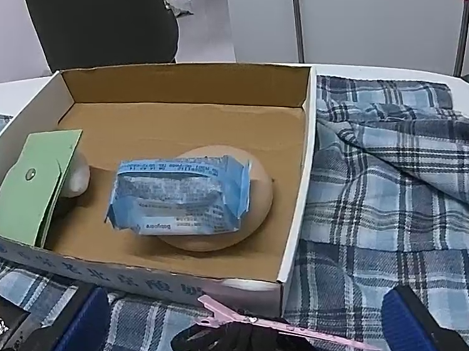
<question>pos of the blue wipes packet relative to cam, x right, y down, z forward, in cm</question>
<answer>(-4.4, 0.7, 20.0)</answer>
